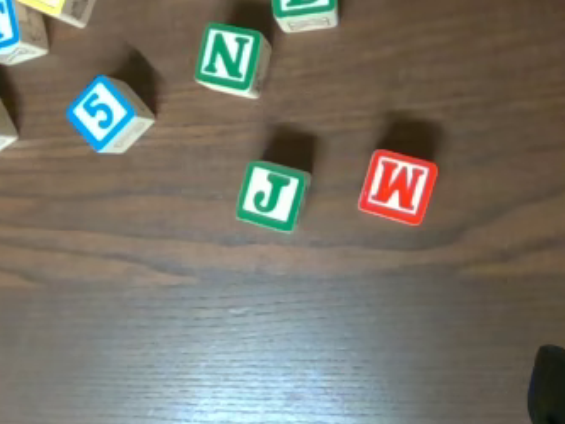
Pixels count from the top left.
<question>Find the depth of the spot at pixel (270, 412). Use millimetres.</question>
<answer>Approx. 312 mm</answer>
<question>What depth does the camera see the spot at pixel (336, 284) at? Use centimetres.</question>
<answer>Approx. 30.1 cm</answer>
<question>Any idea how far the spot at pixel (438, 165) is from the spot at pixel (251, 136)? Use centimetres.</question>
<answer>Approx. 9.8 cm</answer>
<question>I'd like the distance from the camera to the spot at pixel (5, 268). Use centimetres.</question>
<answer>Approx. 32.9 cm</answer>
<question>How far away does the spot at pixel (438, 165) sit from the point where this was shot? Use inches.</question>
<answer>Approx. 11.4 in</answer>
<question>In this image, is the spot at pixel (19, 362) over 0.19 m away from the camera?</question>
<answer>Yep</answer>
